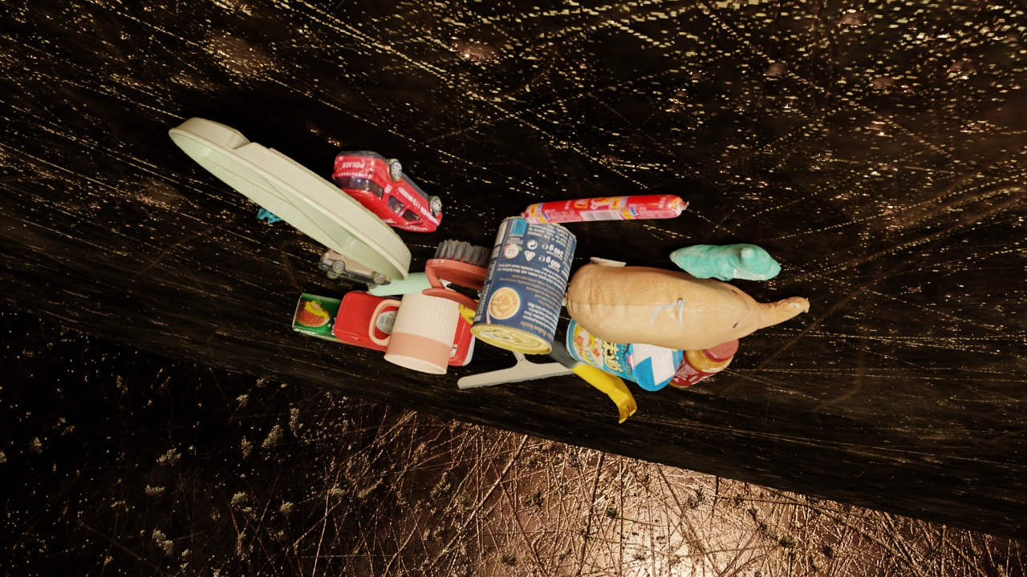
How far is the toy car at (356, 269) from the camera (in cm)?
90.7
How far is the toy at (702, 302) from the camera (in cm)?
70.0
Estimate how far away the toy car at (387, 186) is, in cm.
64.0
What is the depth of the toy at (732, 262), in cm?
62.9
